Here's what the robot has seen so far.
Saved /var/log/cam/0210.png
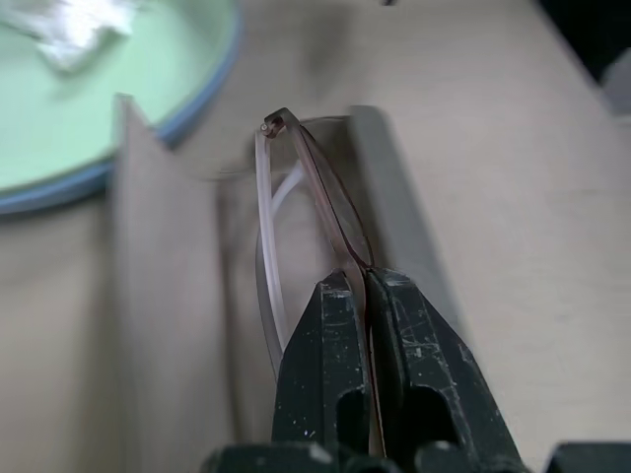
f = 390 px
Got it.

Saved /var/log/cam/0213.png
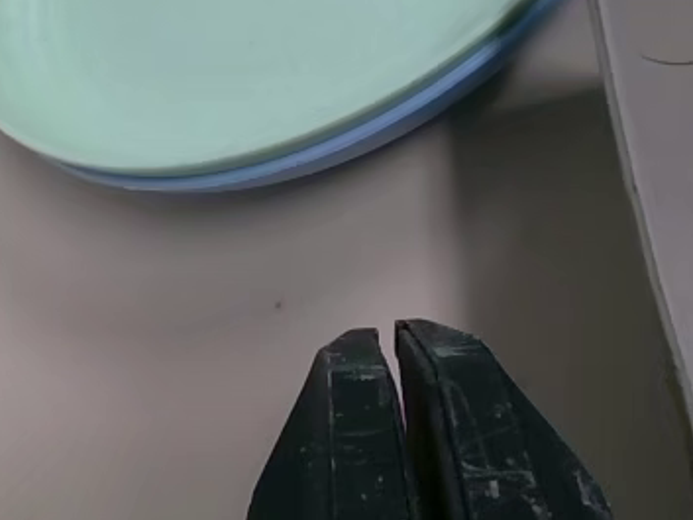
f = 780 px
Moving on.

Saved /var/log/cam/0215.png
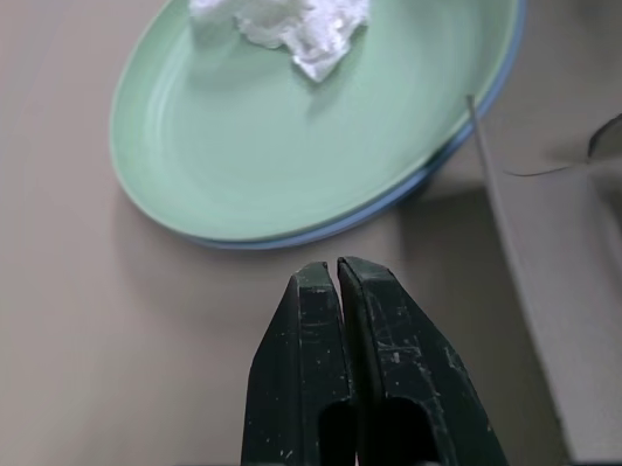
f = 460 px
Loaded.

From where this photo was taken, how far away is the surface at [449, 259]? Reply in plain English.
Somewhere near 6.2 inches.
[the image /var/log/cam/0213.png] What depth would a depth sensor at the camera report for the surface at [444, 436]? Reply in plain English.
Somewhere near 2.9 inches.
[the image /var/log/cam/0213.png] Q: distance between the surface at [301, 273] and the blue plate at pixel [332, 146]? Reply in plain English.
Around 1.1 inches.
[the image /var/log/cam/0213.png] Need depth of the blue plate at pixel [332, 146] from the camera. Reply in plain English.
Estimated at 6.0 inches.
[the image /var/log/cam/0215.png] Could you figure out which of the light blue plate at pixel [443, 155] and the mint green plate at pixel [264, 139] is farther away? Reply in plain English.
The mint green plate, it's more distant.
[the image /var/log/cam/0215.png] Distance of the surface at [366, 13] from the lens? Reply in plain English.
The camera is 8.5 inches from the surface at [366, 13].
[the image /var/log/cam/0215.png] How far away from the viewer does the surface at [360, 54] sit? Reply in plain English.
Around 8.3 inches.
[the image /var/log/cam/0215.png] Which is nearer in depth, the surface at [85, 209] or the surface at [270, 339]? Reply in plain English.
That would be the surface at [270, 339].
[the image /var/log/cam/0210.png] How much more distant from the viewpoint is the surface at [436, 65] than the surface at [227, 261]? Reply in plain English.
Estimated 1.9 inches.
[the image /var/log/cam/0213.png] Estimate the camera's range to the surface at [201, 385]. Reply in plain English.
Around 6.3 inches.
